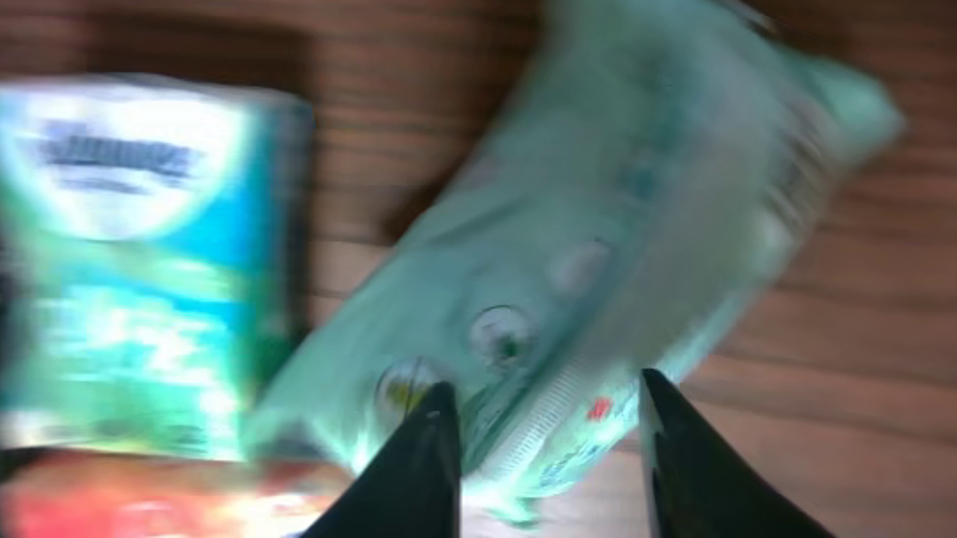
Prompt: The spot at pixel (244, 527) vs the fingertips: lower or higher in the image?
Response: The spot at pixel (244, 527) is lower in the image.

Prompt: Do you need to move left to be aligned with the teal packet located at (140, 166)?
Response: yes

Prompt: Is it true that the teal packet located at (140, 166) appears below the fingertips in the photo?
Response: No.

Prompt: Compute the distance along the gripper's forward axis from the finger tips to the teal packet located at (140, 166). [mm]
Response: The gripper's remaining advance to be level with the teal packet located at (140, 166) is 25 mm.

